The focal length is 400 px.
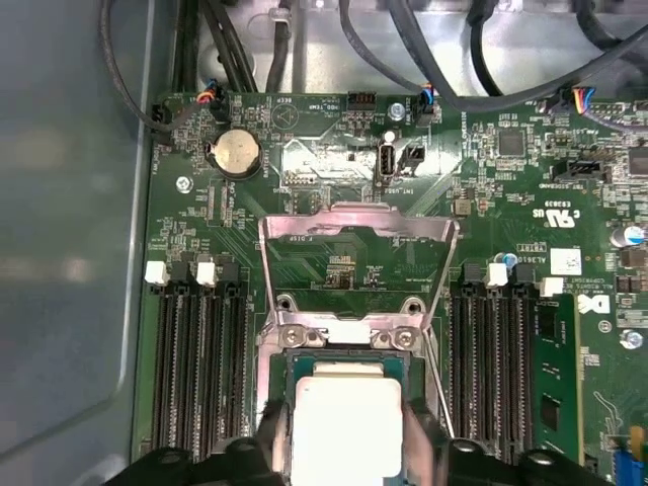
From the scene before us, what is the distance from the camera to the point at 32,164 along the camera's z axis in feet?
0.370

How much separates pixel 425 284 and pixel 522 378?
5.5cm

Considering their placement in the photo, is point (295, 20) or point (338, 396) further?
point (295, 20)

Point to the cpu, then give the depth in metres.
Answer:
(344,419), 0.160 metres

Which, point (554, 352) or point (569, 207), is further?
point (569, 207)

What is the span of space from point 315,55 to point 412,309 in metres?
0.133

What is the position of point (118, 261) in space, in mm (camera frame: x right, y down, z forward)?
(-82, 6, 161)

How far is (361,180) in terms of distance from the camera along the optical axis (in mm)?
179

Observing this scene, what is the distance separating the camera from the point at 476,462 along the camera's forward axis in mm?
97

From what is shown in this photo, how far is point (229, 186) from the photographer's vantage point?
180 mm

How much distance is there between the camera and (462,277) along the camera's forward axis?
16.2 centimetres

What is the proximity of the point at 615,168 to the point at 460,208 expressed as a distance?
0.241 ft

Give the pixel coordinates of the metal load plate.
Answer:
(354, 228)

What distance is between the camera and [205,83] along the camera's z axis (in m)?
0.203

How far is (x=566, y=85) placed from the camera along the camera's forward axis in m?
0.173

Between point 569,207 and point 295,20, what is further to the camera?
point 295,20

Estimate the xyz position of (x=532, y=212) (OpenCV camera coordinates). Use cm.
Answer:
(9.3, -1.5, 17.6)

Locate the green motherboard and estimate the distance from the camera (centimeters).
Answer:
(334, 152), 18.1 centimeters

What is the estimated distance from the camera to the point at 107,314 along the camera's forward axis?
0.153 m

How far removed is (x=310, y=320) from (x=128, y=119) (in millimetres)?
112
